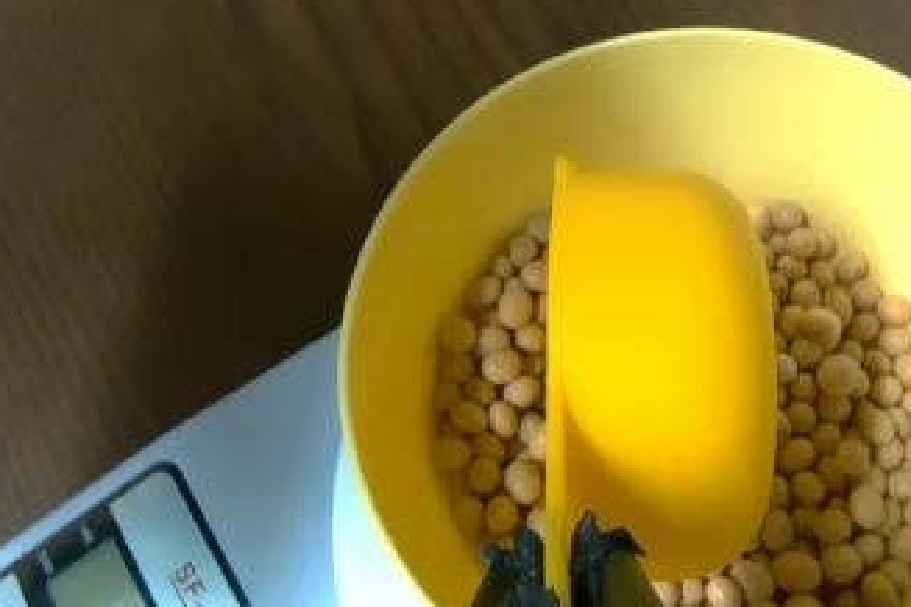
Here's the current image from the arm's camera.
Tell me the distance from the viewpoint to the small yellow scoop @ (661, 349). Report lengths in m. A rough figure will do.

About 0.11 m.

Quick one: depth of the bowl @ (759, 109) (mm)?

About 167 mm from the camera.

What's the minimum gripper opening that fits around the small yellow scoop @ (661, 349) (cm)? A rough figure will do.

About 3 cm.

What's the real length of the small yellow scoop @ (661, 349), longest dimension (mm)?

Approximately 54 mm.

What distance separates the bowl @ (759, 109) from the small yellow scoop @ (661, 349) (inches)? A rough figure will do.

Close to 3 in.

